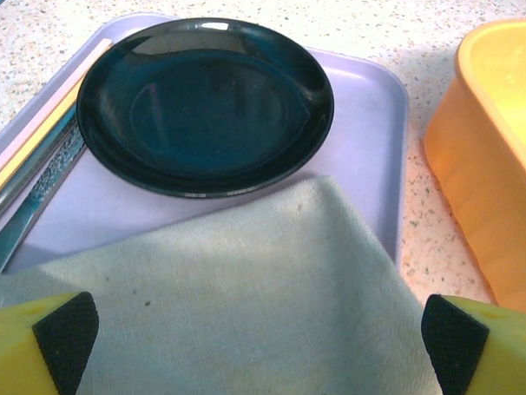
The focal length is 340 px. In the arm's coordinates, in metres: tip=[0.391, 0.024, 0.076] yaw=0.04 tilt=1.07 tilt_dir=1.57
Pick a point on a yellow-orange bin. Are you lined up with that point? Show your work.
Yellow-orange bin: pixel (489, 181)
Spot straight below the gripper: (250, 343)
Gap right in the picture ≈ 0.105 m
Gap up in the picture ≈ 0.065 m
Picture right, in the arm's axes = (cos(yaw), sin(yaw)) = (cos(0.04), sin(0.04)) = (0.999, 0.040)
Picture up, in the arm's axes = (-sin(yaw), cos(yaw)) = (-0.040, 0.999)
Move = gap right × picture right + gap up × picture up = 0.105 × (0.999, 0.040) + 0.065 × (-0.040, 0.999) = (0.102, 0.069) m
New position = tip + move = (0.391, 0.024) + (0.102, 0.069) = (0.493, 0.093) m
Length of the move = √(0.102² + 0.069²) = 0.123 m
Lined up (within 0.02 m)? 0.123 ≥ 0.02, so no
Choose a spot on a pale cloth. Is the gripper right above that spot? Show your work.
Pale cloth: pixel (228, 293)
Spot straight below the gripper: (250, 343)
Gap right in the picture ≈ -0.009 m
Gap up in the picture ≈ 0.019 m
Picture right, in the arm's axes = (cos(yaw), sin(yaw)) = (cos(0.04), sin(0.04)) = (0.999, 0.040)
Picture up, in the arm's axes = (-sin(yaw), cos(yaw)) = (-0.040, 0.999)
Move = gap right × picture right + gap up × picture up = -0.009 × (0.999, 0.040) + 0.019 × (-0.040, 0.999) = (-0.010, 0.019) m
New position = tip + move = (0.391, 0.024) + (-0.010, 0.019) = (0.381, 0.043) m
Length of the move = √((-0.010)² + 0.019²) = 0.021 m
Lined up (within 0.02 m)? 0.021 ≥ 0.02, so no
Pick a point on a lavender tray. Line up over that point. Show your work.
Lavender tray: pixel (367, 146)
Spot straight below the gripper: (250, 343)
Gap right in the picture ≈ 0.072 m
Gap up in the picture ≈ 0.117 m
Picture right, in the arm's axes = (cos(yaw), sin(yaw)) = (cos(0.04), sin(0.04)) = (0.999, 0.040)
Picture up, in the arm's axes = (-sin(yaw), cos(yaw)) = (-0.040, 0.999)
Move = gap right × picture right + gap up × picture up = 0.072 × (0.999, 0.040) + 0.117 × (-0.040, 0.999) = (0.067, 0.120) m
New position = tip + move = (0.391, 0.024) + (0.067, 0.120) = (0.458, 0.144) m
Length of the move = √(0.067² + 0.120²) = 0.137 m
Lined up before moving (within 0.02 m)? 0.137 ≥ 0.02, so no
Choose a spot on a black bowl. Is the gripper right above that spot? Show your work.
Black bowl: pixel (203, 102)
Spot straight below the gripper: (250, 343)
Gap right in the picture ≈ -0.031 m
Gap up in the picture ≈ 0.136 m
Picture right, in the arm's axes = (cos(yaw), sin(yaw)) = (cos(0.04), sin(0.04)) = (0.999, 0.040)
Picture up, in the arm's axes = (-sin(yaw), cos(yaw)) = (-0.040, 0.999)
Move = gap right × picture right + gap up × picture up = -0.031 × (0.999, 0.040) + 0.136 × (-0.040, 0.999) = (-0.036, 0.135) m
New position = tip + move = (0.391, 0.024) + (-0.036, 0.135) = (0.355, 0.159) m
Length of the move = √((-0.036)² + 0.135²) = 0.140 m
Lined up (within 0.02 m)? 0.140 ≥ 0.02, so no
